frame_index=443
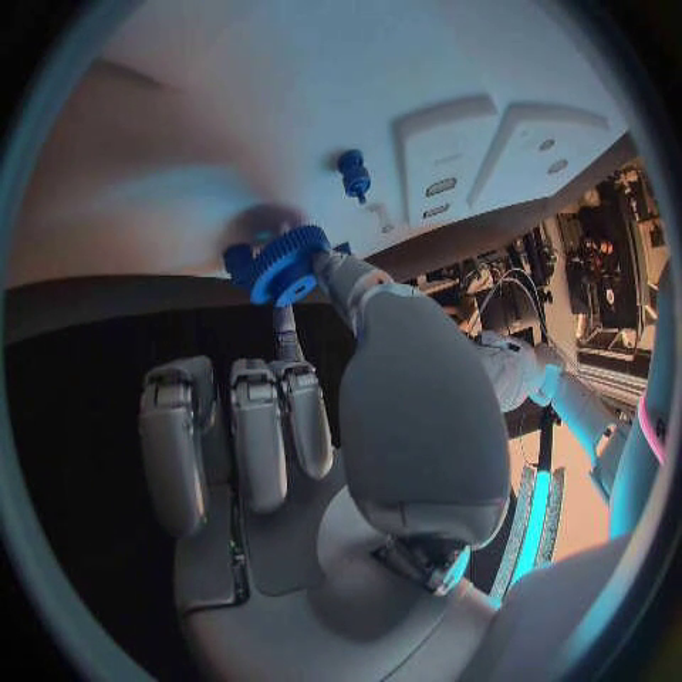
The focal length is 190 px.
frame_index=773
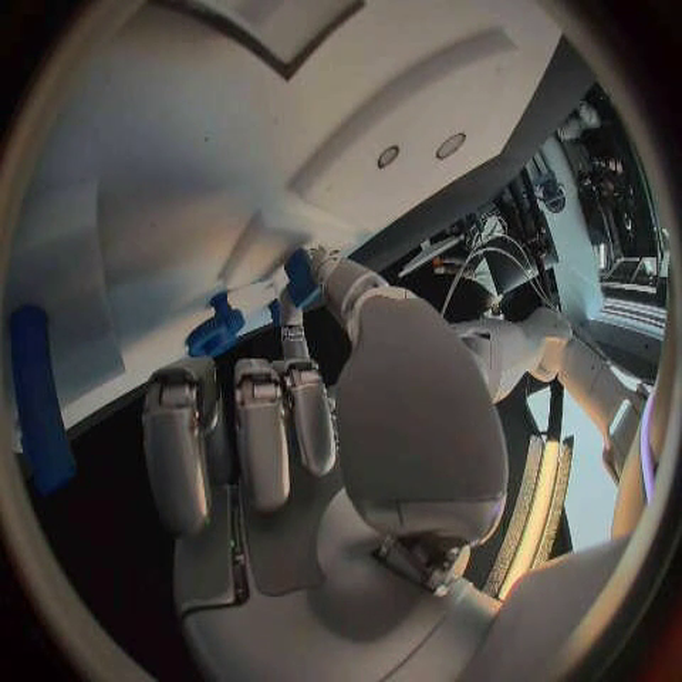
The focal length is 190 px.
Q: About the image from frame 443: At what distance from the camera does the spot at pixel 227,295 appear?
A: around 0.199 meters
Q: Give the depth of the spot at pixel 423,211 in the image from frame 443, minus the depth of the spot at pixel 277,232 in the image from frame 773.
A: 0.043 meters
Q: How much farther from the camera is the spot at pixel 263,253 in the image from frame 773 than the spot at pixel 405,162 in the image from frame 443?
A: 0.023 meters
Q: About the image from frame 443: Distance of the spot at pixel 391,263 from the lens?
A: around 0.313 meters
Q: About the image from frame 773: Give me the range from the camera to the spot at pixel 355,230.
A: around 0.156 meters
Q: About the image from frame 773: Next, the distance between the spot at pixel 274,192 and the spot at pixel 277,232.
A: around 0.024 meters
